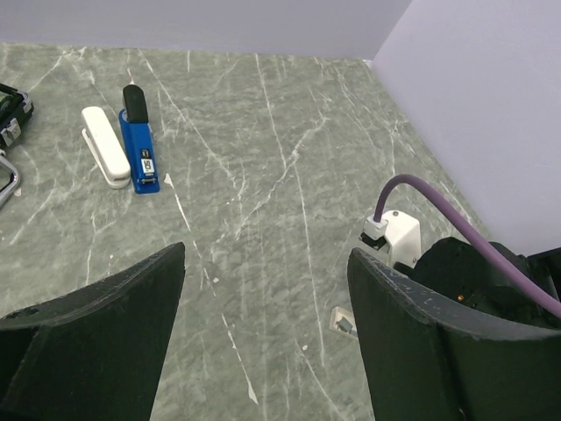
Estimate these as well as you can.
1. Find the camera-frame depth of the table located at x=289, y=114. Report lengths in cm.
approx. 66.8 centimetres
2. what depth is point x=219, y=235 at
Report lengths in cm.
approx. 47.5 centimetres
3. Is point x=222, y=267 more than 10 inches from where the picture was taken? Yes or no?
yes
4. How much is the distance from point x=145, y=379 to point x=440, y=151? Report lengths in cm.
approx. 83.3 centimetres
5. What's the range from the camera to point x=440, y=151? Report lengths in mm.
approx. 799 millimetres
